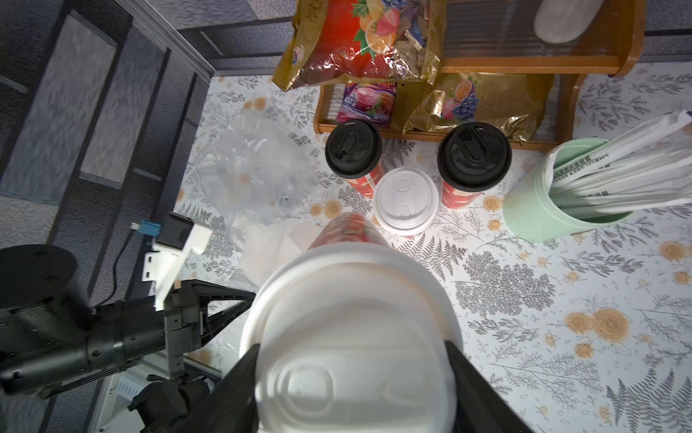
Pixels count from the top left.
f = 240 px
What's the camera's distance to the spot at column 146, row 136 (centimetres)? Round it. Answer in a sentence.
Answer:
The depth of the spot at column 146, row 136 is 64 centimetres.
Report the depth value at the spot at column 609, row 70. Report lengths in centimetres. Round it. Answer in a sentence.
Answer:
Seen from the camera, the spot at column 609, row 70 lies at a depth of 31 centimetres.
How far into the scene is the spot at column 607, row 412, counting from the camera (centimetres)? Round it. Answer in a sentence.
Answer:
The spot at column 607, row 412 appears at a camera distance of 36 centimetres.
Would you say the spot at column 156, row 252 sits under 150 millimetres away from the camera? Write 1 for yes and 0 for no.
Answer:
0
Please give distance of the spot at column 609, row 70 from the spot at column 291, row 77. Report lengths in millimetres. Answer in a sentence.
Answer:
As the crow flies, the spot at column 609, row 70 to the spot at column 291, row 77 is 437 millimetres.
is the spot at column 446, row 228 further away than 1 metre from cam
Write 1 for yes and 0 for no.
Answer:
0
